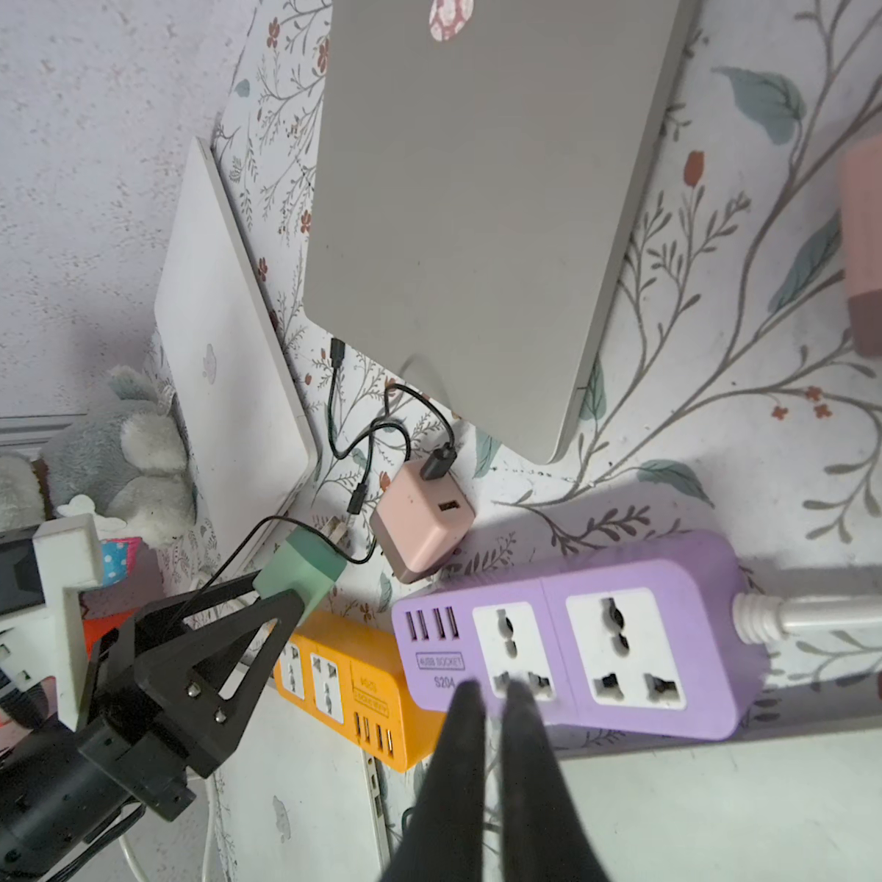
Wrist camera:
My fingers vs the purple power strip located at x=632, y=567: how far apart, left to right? 4.2 cm right to line up with the purple power strip located at x=632, y=567.
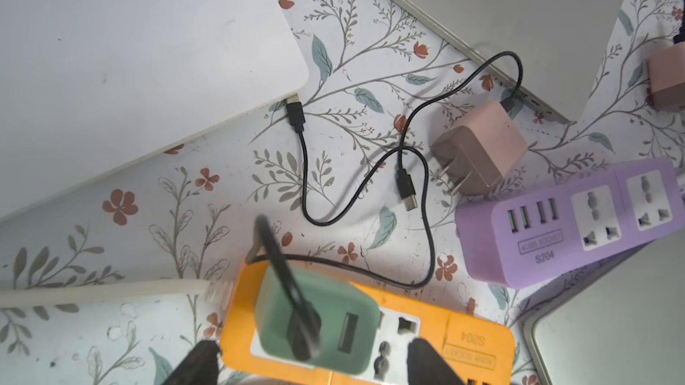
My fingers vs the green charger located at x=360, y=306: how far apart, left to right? 1.4 cm right to line up with the green charger located at x=360, y=306.
